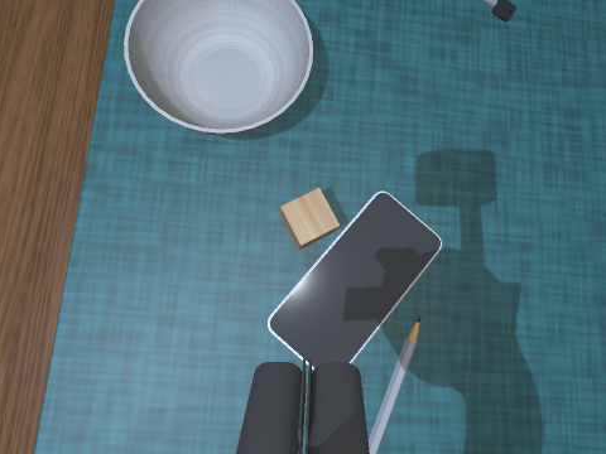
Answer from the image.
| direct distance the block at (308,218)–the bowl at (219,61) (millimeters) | 174 |
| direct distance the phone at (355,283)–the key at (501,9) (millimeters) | 318 |
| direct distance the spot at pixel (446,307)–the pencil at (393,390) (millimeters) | 85 |
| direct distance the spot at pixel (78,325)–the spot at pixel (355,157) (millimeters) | 271 |
